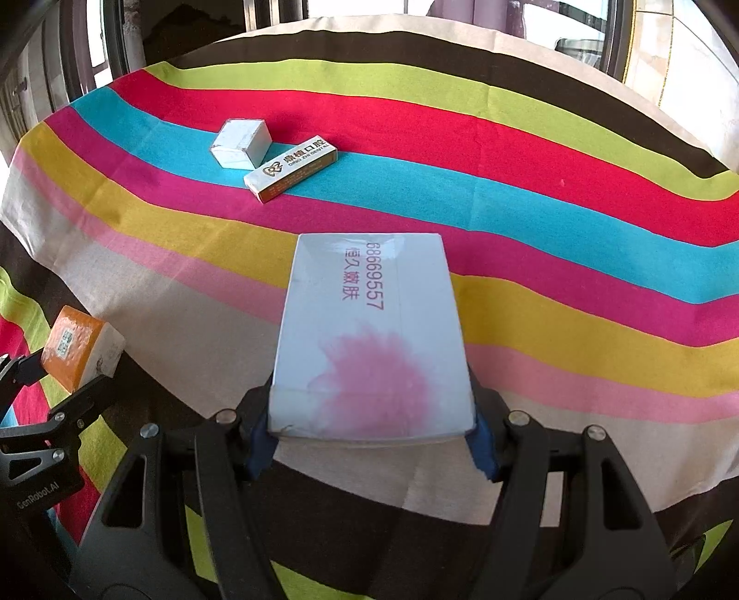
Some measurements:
A grasp on the narrow white box at (370, 365) requires a jaw opening of about 6.9 cm.
The striped cloth lies at roughly 18.6 cm from the camera.
